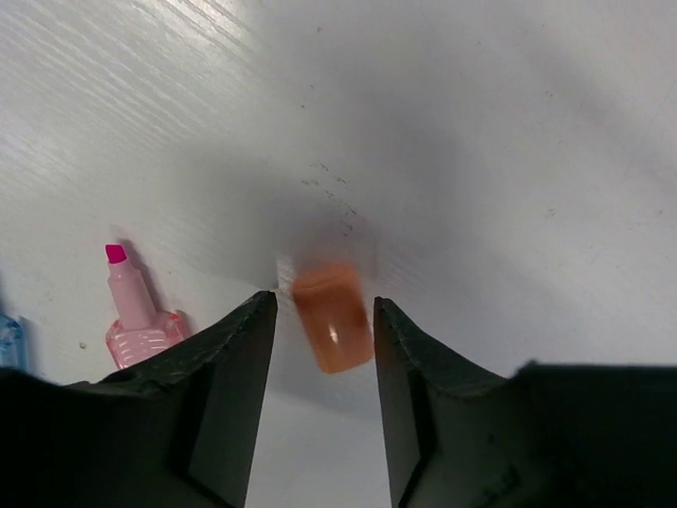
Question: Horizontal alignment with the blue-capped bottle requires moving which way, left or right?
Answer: The answer is left.

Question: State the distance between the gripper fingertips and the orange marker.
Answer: 0.7 cm away.

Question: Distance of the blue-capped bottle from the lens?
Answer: I'd estimate 14.9 cm.

